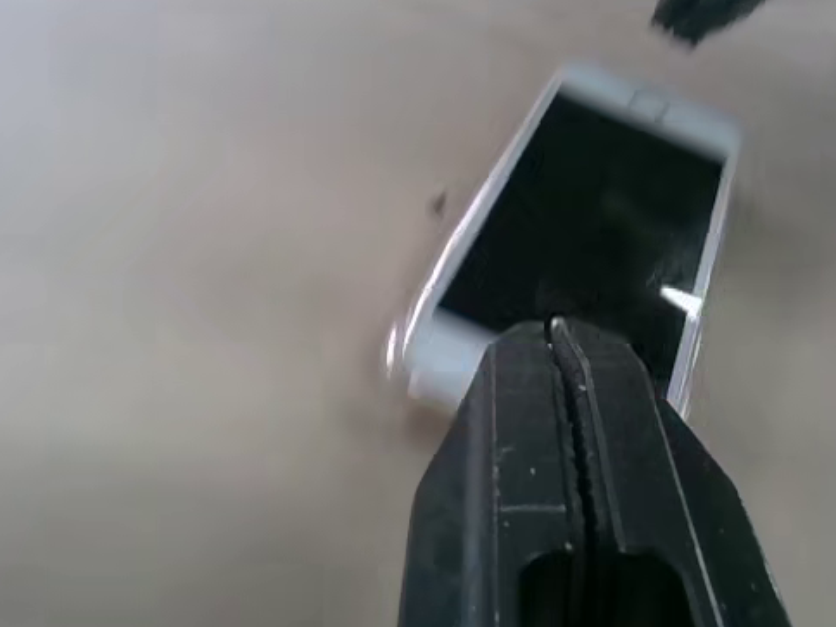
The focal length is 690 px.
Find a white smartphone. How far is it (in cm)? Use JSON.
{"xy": [529, 239], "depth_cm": 15.8}
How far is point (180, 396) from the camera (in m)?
0.119
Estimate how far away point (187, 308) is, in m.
0.131
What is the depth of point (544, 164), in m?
0.175
